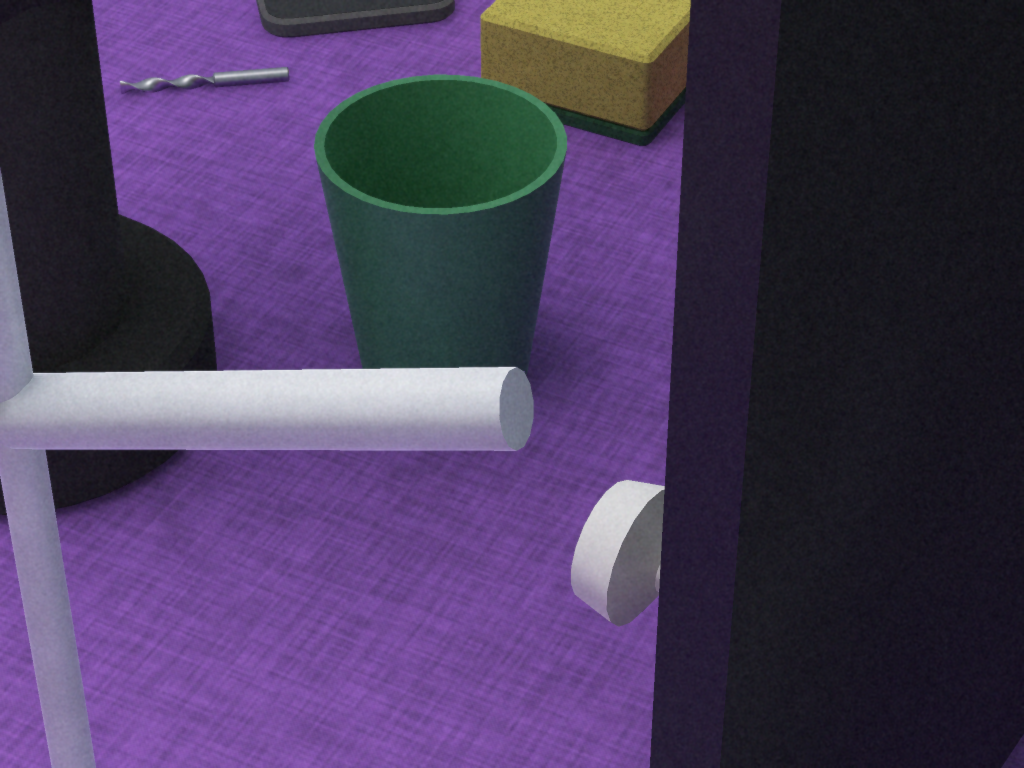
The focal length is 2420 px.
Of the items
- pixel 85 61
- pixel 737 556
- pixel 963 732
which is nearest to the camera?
pixel 737 556

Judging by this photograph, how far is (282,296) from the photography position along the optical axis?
0.79 metres

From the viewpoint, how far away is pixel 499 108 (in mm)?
738

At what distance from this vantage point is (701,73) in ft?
1.13

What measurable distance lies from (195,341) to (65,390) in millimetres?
315

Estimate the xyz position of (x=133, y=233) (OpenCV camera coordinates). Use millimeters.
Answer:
(-119, -47, 761)

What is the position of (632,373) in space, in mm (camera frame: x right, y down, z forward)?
(38, -3, 762)

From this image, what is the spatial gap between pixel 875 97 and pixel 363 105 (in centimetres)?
37.5

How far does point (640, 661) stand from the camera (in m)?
0.66

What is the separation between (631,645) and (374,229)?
0.14 metres

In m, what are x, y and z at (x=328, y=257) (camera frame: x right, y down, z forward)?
(-0.061, -0.042, 0.810)

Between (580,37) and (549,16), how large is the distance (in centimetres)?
1.8

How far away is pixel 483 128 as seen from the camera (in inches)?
29.29

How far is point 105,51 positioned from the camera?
2.994ft

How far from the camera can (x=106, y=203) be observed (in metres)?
0.70

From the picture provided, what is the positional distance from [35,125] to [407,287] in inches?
4.64

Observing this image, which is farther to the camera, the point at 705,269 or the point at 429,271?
the point at 429,271

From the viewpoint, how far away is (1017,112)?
1.440 ft

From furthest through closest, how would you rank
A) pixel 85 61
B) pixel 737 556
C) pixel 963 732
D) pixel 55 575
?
pixel 85 61
pixel 963 732
pixel 55 575
pixel 737 556

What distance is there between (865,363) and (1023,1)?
0.07 m

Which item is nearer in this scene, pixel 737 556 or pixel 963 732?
pixel 737 556

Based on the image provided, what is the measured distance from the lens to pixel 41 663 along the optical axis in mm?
453

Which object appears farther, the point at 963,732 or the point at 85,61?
the point at 85,61
